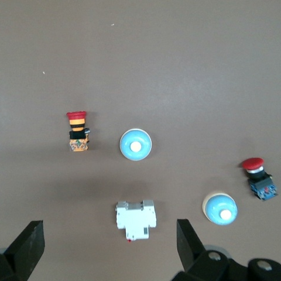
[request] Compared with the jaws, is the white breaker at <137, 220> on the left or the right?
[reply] right
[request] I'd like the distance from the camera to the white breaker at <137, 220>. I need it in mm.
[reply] 443 mm
